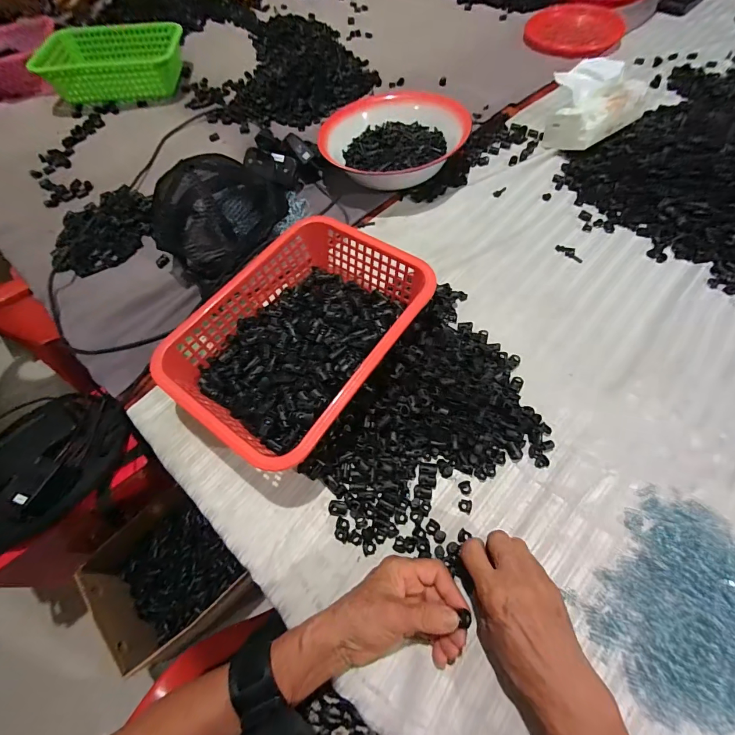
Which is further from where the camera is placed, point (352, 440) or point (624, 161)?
point (624, 161)

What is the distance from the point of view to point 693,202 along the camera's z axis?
0.55 meters

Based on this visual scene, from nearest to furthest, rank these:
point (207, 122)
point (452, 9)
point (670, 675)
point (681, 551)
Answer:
point (670, 675) < point (681, 551) < point (207, 122) < point (452, 9)

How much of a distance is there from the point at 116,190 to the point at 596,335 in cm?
83.5

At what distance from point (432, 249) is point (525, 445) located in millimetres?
326

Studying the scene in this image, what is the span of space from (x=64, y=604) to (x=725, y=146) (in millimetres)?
1434

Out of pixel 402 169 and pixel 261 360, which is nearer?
pixel 261 360

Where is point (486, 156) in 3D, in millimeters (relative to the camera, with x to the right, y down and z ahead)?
(217, -385, 680)

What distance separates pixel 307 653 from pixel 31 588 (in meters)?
0.80

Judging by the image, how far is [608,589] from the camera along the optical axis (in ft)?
1.16

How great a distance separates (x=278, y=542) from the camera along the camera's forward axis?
0.39 metres

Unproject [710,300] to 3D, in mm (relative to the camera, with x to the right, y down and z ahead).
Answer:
(465, -90, 506)

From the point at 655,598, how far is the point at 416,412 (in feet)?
0.91

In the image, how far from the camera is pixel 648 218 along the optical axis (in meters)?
0.57

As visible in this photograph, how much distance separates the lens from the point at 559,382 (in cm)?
46.1

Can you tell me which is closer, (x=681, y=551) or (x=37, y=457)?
(x=681, y=551)

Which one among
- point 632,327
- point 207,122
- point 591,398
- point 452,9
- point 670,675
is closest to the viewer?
point 670,675

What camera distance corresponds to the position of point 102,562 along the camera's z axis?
0.70m

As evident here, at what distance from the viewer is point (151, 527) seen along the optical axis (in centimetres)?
75.0

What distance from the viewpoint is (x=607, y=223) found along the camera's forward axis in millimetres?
583

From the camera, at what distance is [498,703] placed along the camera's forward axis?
32.2 cm

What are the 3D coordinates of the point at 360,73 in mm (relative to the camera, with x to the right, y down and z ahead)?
(-15, -647, 821)

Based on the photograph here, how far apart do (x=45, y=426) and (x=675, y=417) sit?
0.96 metres
